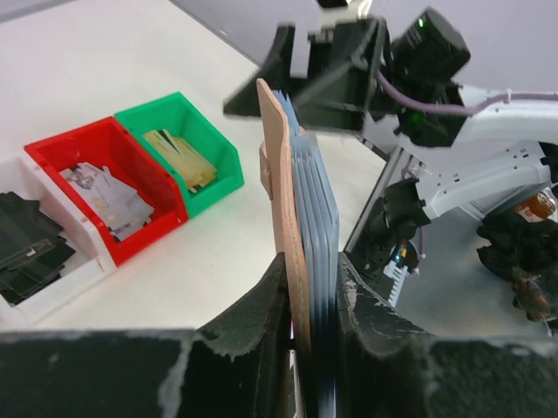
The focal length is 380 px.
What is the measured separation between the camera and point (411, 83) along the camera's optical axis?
1.295 feet

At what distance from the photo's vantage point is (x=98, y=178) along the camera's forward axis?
0.567m

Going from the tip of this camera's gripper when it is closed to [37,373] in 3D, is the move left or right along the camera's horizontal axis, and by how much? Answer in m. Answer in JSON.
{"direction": "left", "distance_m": 0.034}

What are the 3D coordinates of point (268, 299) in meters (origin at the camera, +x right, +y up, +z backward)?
(-0.002, -0.023, -0.096)

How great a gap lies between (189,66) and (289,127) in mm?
728

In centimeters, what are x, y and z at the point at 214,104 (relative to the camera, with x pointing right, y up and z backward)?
(-12.6, 20.8, -76.3)

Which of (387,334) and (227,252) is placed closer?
(387,334)

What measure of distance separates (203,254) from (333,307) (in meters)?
0.495

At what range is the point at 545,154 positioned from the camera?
1.647 ft

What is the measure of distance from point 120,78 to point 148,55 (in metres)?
0.094

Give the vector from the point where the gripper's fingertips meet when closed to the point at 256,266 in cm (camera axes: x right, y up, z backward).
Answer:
(-4.7, -7.2, -46.1)

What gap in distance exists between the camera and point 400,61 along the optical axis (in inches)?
15.15

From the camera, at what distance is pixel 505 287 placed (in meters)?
0.804

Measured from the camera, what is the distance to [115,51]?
73.8 cm

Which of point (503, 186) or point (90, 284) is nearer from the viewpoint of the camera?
point (90, 284)

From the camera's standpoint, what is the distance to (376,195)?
79.7cm

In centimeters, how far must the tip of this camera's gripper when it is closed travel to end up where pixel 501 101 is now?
41.6

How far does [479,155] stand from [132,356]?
3.124ft

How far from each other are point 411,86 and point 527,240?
2.056 ft

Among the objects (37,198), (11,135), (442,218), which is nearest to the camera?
(37,198)

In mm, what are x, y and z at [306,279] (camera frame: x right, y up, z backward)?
(8, -21, -111)

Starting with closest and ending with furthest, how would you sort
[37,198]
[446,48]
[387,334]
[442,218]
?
1. [387,334]
2. [446,48]
3. [37,198]
4. [442,218]

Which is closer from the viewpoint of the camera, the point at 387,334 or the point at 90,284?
the point at 387,334

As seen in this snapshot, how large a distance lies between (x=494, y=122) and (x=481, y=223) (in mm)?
545

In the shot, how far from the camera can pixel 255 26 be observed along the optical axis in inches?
35.92

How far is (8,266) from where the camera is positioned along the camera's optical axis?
1.540 ft

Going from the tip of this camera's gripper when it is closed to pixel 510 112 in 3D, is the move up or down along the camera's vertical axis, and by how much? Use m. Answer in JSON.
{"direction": "up", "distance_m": 0.135}
